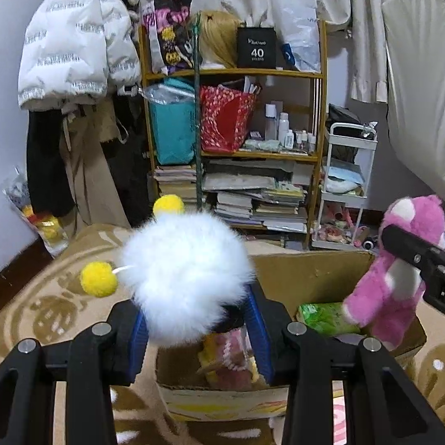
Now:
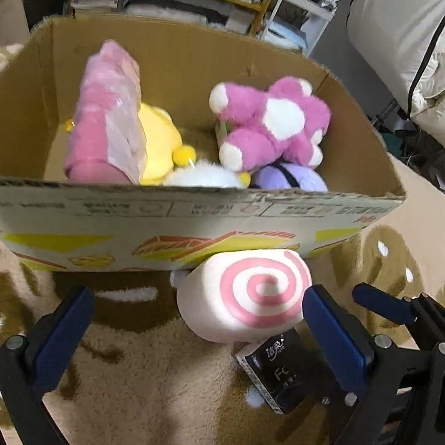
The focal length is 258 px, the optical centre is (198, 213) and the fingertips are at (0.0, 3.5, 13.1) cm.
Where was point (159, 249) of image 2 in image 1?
[264, 407]
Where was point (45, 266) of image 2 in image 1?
[187, 418]
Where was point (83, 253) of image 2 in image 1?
[219, 412]
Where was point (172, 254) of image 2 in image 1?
[271, 409]
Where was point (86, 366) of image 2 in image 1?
out of view
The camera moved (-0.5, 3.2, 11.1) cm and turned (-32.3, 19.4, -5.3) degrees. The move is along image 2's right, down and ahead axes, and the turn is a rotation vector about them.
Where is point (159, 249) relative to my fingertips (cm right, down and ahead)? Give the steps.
In image 1: (264, 407)
Lens distortion: too large to triangulate
Depth by eye: about 13.0 cm
Right of the camera = (x - centre x) * depth / focal length = (159 - 198) * 13.0 / 258 = -2.0 cm
Down from the camera = (y - centre y) * depth / focal length = (249 - 213) * 13.0 / 258 = 1.8 cm
From the fingertips = (right, down, depth) - fingertips = (-2.0, 1.8, 13.0) - (0.0, 3.5, 13.1) = (-2.0, -1.7, -0.1) cm
Between the fingers? maybe
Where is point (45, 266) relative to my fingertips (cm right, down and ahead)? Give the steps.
In image 1: (187, 418)
Lens distortion: too large to triangulate
Depth by eye: about 14.1 cm
Right of the camera: about -9.7 cm
Down from the camera: about 3.4 cm
From the fingertips = (right, down, depth) - fingertips = (-9.7, 3.4, 14.1) - (0.0, 3.5, 13.1) = (-9.7, -0.1, 1.0) cm
Between the fingers? no
